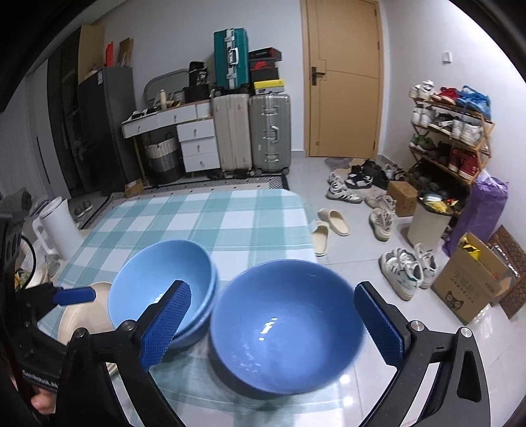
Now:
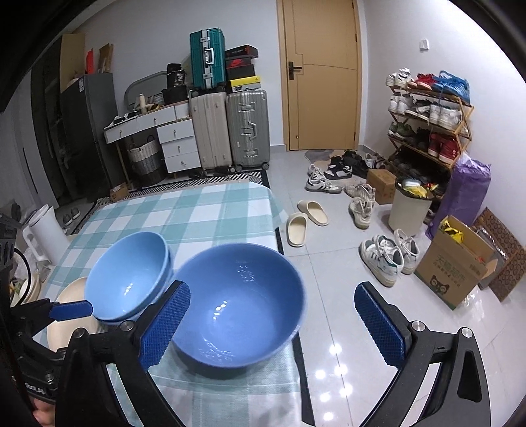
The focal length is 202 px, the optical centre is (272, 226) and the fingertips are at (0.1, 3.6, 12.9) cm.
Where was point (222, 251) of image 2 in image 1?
[270, 268]
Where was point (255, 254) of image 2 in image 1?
[302, 271]
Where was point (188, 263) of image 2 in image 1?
[238, 279]
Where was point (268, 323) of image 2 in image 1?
[318, 344]
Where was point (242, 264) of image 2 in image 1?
[290, 281]
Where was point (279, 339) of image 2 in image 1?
[332, 365]
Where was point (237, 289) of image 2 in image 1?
[285, 307]
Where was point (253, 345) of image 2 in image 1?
[301, 368]
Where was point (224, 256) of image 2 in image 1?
[273, 273]
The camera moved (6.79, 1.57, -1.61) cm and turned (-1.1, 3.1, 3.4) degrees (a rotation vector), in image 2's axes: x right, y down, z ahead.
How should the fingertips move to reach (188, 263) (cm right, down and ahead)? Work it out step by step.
Same point in image 1: (238, 279)
Lens distortion: too large to triangulate
Depth by eye ~ 28.2 cm
Right of the camera ~ -12.7 cm
Down from the camera ~ 5.7 cm
From the fingertips = (right, down, depth) - fingertips = (-12.7, 5.7, 28.2) - (0.1, 3.6, 12.9) = (-12.8, 2.1, 15.3) cm
Between the fingers? no
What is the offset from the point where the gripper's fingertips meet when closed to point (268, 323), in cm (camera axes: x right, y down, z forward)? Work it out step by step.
Same point in image 1: (318, 344)
Lens distortion: too large to triangulate
Depth by eye ~ 26.8 cm
Right of the camera ~ -0.6 cm
Down from the camera ~ 14.1 cm
From the fingertips = (right, down, depth) - fingertips = (-0.6, 14.1, 26.8) - (0.1, 3.6, 12.9) = (-0.7, 10.5, 13.9) cm
Between the fingers? no
